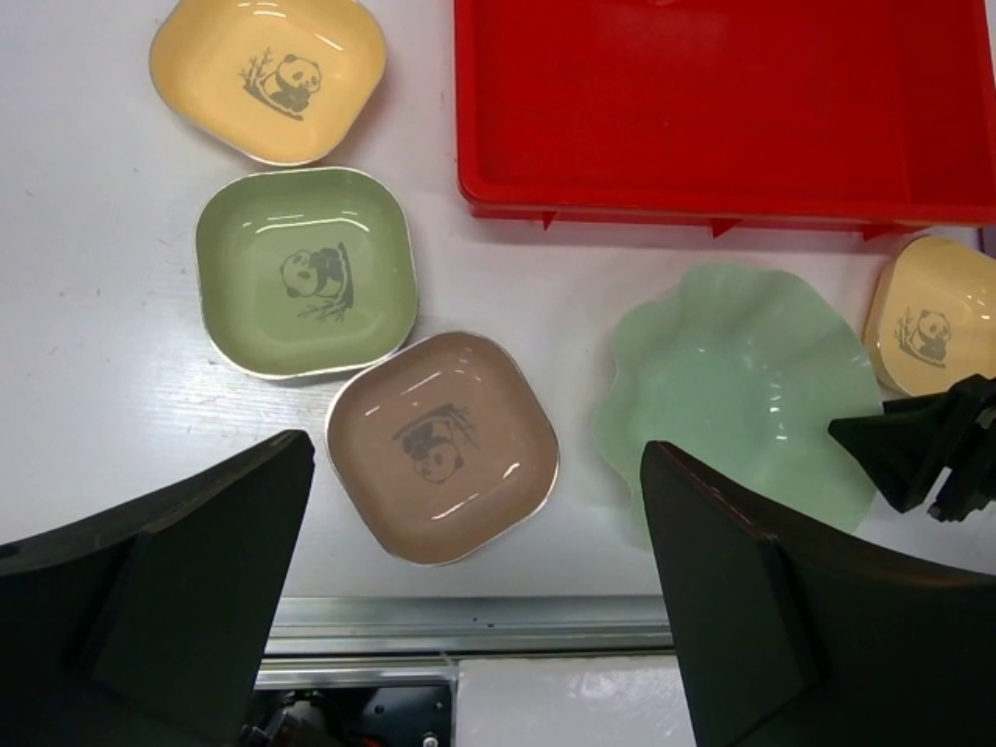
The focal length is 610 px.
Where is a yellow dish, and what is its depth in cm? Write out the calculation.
Pixel: (274, 77)
Edge pixels: (154, 83), (377, 83)
Size in pixels = 377 - 154 = 223 px
Actual size ~ 15.1 cm
Distance = focal length * actual size / size in pixels = 610 * 15.1 / 223 = 41.3 cm
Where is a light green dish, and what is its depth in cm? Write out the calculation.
Pixel: (738, 366)
Edge pixels: (608, 392), (880, 400)
Size in pixels = sqrt((880 - 608)**2 + (400 - 392)**2) = 272 px
Actual size ~ 20.3 cm
Distance = focal length * actual size / size in pixels = 610 * 20.3 / 272 = 45.5 cm
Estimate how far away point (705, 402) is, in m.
0.49
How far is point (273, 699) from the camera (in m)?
0.40
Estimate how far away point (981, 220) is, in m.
0.46
